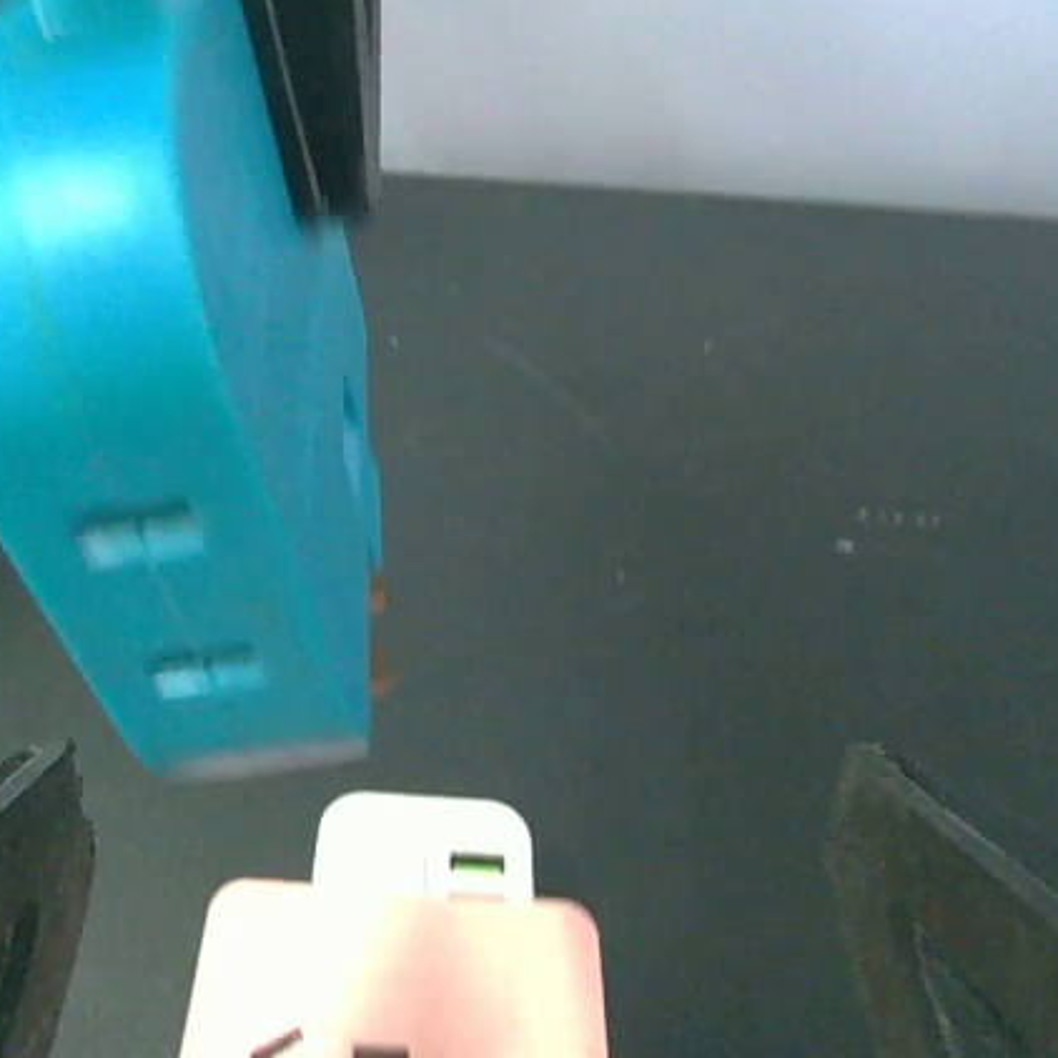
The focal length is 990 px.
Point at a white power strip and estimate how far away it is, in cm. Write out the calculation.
Pixel: (447, 846)
Edge pixels: (318, 840), (530, 851)
Apparent size = √((530 − 318)² + (851 − 840)²) = 212 px
Real size ≈ 4.8 cm
Depth = focal length × real size ÷ apparent size = 990 × 4.8 ÷ 212 = 22.4 cm
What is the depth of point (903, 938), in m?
0.08
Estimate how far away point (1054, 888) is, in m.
0.07
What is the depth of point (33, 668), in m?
0.29
